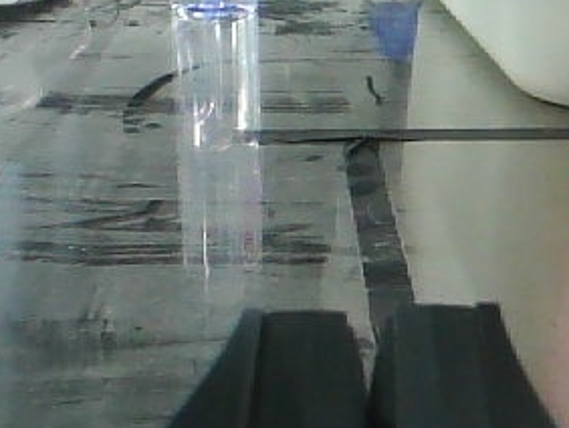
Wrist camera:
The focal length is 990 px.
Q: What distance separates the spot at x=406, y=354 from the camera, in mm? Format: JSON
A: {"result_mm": 97}
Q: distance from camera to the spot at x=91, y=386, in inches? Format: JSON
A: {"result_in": 11.1}
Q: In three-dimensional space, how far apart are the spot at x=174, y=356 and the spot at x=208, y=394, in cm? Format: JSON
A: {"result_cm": 20.6}
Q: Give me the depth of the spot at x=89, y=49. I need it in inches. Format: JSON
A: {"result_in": 23.2}
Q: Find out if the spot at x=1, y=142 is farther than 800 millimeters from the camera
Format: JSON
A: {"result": false}
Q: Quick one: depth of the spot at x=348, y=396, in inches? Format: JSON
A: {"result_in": 3.8}
